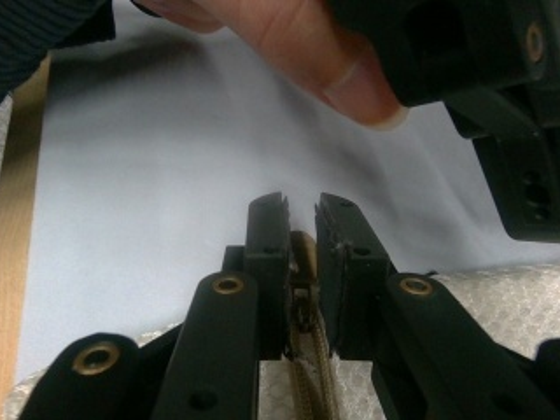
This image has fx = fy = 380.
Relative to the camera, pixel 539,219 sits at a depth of 8 cm.
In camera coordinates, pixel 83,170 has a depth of 13 cm.
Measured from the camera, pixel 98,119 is 14 cm away.
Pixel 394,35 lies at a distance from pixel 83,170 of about 11 cm.
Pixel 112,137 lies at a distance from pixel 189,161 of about 3 cm.
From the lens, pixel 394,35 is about 6 cm away.
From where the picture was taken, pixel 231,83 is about 15 cm away.
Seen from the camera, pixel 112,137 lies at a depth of 14 cm.
